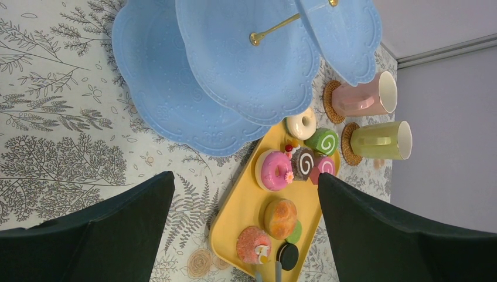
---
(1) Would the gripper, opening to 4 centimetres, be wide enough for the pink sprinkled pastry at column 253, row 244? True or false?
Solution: false
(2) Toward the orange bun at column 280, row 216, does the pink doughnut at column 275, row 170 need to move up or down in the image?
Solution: down
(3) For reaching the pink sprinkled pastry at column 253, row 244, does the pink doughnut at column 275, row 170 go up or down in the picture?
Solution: down
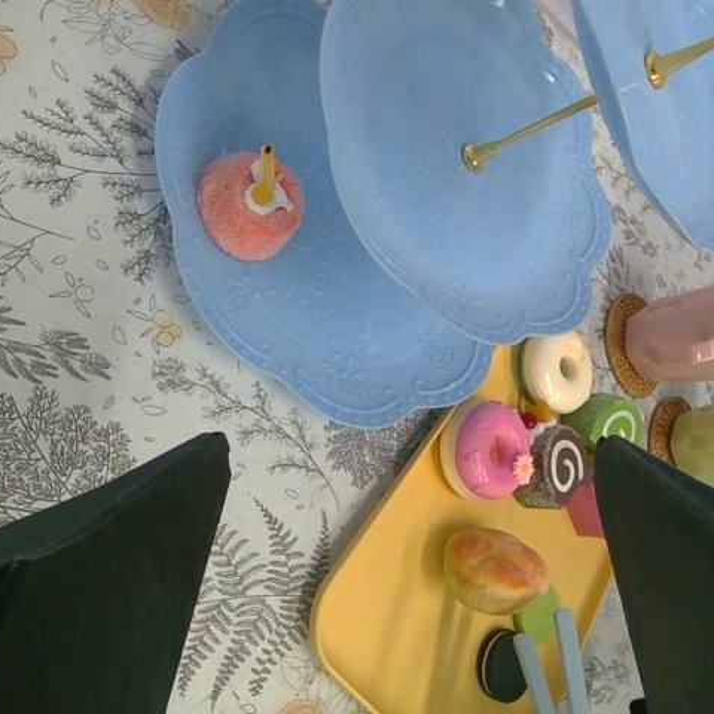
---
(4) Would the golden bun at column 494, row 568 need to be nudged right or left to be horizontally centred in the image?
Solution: left
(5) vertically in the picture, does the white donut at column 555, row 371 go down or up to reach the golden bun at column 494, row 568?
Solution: down
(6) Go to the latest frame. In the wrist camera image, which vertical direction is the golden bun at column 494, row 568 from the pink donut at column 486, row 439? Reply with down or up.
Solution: down
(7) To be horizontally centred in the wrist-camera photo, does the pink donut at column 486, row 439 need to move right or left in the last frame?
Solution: left
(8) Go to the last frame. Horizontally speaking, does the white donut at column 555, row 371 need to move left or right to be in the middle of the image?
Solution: left
